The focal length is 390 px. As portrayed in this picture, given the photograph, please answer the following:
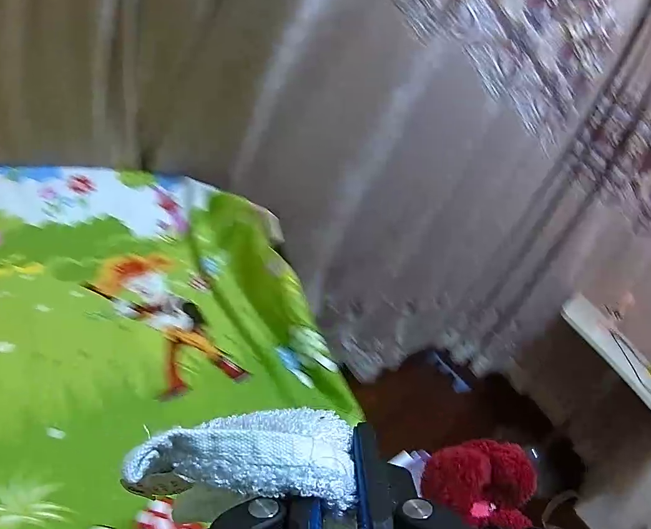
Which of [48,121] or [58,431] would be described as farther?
[48,121]

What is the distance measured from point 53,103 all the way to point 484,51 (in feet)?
2.584

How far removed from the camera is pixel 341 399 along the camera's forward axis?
0.438 meters

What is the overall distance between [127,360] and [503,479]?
1.196 feet

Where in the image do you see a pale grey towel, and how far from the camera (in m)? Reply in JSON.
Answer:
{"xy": [248, 457], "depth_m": 0.083}

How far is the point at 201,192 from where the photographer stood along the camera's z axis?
0.627 metres

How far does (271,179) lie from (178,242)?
211mm

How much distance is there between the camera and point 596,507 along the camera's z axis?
3.584ft

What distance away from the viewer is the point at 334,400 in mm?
439

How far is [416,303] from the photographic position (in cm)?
118.2

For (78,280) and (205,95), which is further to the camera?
(205,95)

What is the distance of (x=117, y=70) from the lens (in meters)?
0.465

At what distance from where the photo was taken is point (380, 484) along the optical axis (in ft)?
0.260

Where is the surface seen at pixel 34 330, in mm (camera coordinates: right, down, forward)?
(-319, 56, 329)

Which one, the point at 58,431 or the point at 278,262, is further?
the point at 278,262

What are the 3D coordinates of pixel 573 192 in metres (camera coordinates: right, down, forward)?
(1.019, -0.343, 1.352)

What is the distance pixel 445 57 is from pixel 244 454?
767 millimetres

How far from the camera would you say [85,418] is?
0.923 feet
